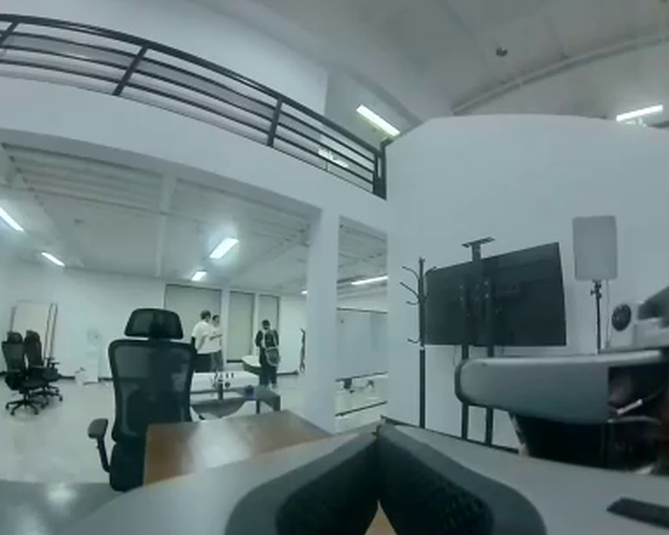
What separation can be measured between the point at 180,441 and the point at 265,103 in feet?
10.15

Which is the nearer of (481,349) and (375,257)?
(481,349)

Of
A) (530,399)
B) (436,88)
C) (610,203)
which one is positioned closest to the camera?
(530,399)

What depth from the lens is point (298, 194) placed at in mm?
2602

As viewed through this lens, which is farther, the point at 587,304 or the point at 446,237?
the point at 446,237

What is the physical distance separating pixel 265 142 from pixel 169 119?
3.295 feet

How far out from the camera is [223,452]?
0.66 m

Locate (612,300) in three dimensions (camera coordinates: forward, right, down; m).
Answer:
(1.265, 1.964, 0.171)

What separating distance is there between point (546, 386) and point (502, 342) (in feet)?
6.33

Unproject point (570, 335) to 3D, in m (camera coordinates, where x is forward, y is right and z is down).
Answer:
(1.479, 1.778, 0.472)

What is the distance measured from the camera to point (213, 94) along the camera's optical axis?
2353 mm

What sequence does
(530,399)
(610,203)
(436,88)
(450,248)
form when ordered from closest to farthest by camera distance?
(530,399) → (610,203) → (450,248) → (436,88)

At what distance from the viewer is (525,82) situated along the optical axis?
13.126ft

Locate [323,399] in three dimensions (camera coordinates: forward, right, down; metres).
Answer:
(2.366, -0.135, 1.280)

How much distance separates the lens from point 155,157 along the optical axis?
1872 mm

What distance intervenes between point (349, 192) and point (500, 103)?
4.56 metres

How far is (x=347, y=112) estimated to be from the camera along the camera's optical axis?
5.00 m

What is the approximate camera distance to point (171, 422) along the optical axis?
1.29m

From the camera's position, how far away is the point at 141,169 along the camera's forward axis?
92.65 inches

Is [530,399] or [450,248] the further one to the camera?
[450,248]

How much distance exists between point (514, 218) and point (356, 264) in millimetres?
3635

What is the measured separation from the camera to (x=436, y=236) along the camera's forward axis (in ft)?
8.95

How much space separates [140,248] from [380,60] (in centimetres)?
525.1
